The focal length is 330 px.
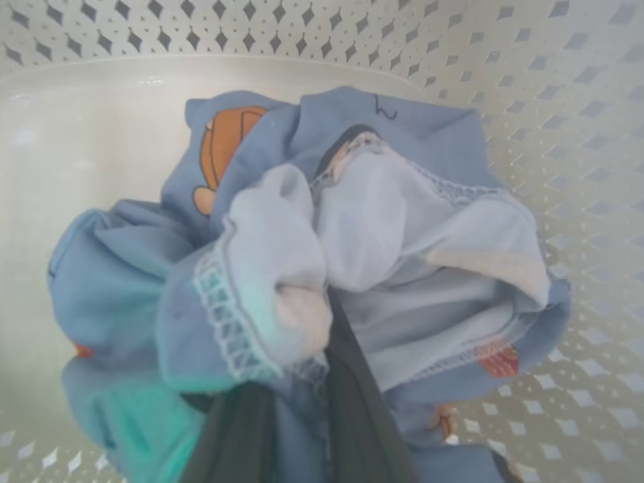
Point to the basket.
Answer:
(585, 134)

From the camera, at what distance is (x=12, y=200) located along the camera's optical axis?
0.130 meters

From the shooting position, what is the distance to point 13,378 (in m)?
0.132

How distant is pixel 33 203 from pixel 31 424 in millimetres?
97

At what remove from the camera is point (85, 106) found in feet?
0.434

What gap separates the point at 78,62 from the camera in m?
0.120

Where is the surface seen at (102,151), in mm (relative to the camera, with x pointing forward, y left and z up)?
(137, 95, 39)

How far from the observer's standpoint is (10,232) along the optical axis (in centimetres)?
13.1

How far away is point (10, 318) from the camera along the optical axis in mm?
131

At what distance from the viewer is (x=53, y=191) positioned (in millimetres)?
134

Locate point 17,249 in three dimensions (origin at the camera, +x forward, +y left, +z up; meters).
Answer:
(0.131, 0.129, -0.003)

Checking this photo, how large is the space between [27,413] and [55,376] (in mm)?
20

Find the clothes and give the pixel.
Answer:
[418, 221]

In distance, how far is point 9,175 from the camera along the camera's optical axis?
0.129 m

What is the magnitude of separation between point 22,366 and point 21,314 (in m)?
0.022
